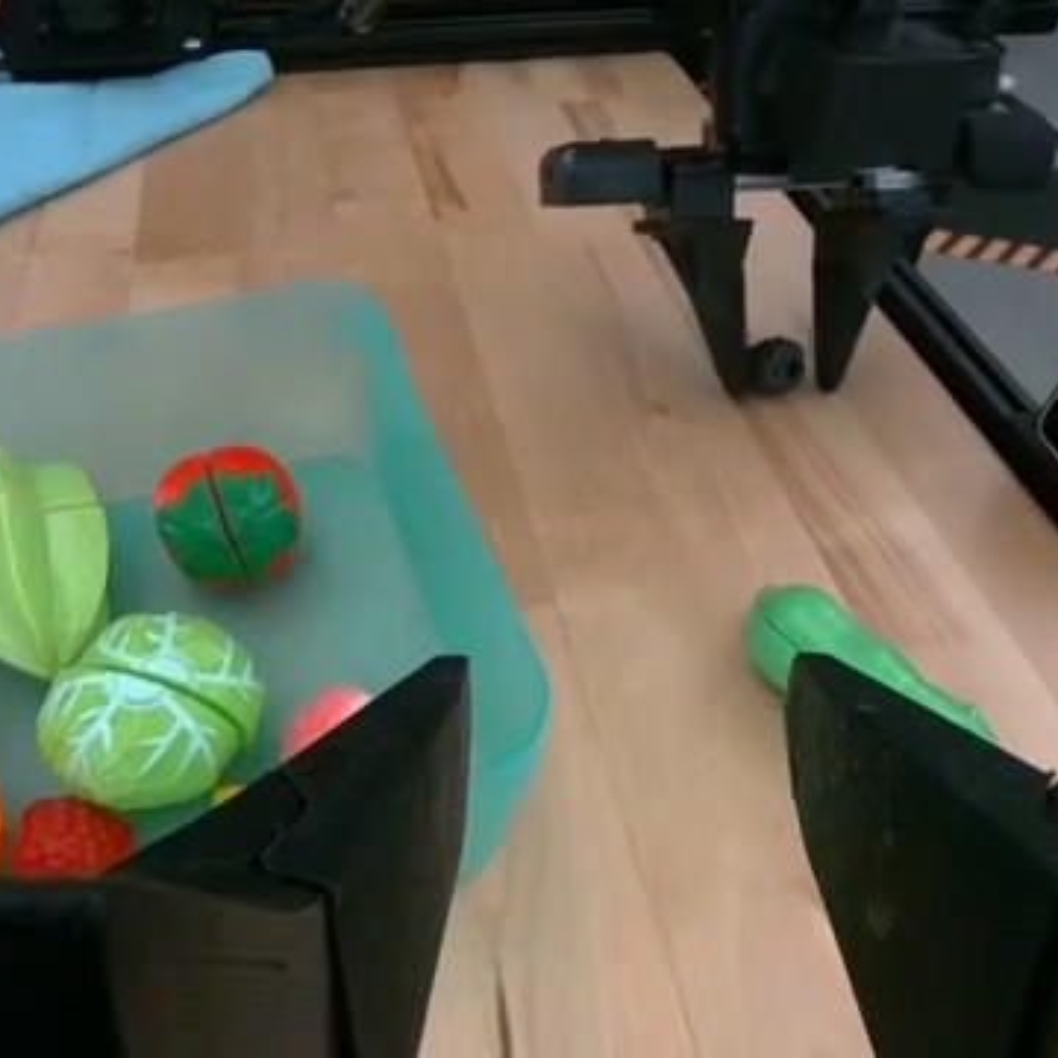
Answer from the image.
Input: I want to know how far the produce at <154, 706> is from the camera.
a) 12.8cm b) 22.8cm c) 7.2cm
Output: b)
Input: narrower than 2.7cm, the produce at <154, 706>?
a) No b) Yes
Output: a)
